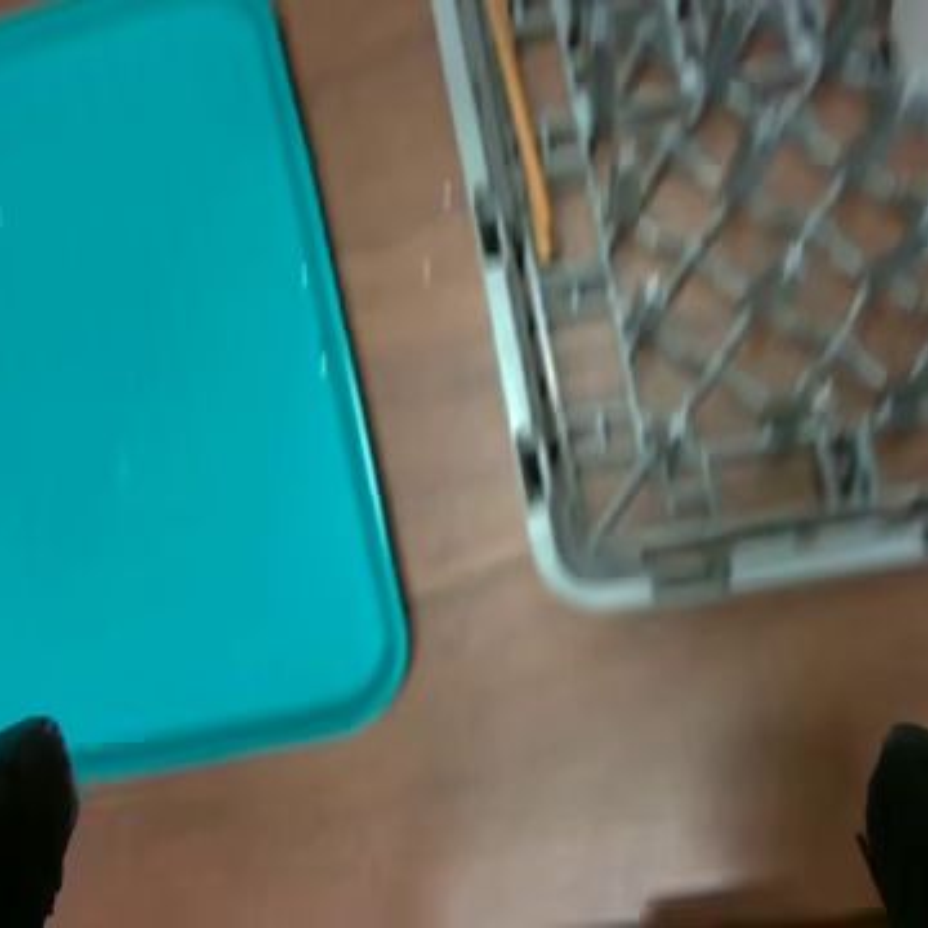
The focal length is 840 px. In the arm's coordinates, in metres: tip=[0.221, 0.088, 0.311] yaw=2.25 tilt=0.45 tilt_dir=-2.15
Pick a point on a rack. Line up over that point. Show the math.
Rack: pixel (810, 336)
Where the gripper would land: (556, 553)
Error right in the image ≈ 0.112 m
Error up in the image ≈ 0.093 m
Image right, in the arm's axes = (cos(yaw), sin(yaw)) = (cos(2.25), sin(2.25)) = (-0.628, 0.778)
Image up, in the arm's axes = (-sin(yaw), cos(yaw)) = (-0.778, -0.628)
Move = error right × image right + error up × image up = 0.112 × (-0.628, 0.778) + 0.093 × (-0.778, -0.628) = (-0.143, 0.029) m
New position = tip + move = (0.221, 0.088) + (-0.143, 0.029) = (0.078, 0.117) m
Distance to move = √((-0.143)² + 0.029²) = 0.146 m
Lined up to begin with (within 0.02 m)? 0.146 ≥ 0.02, so no
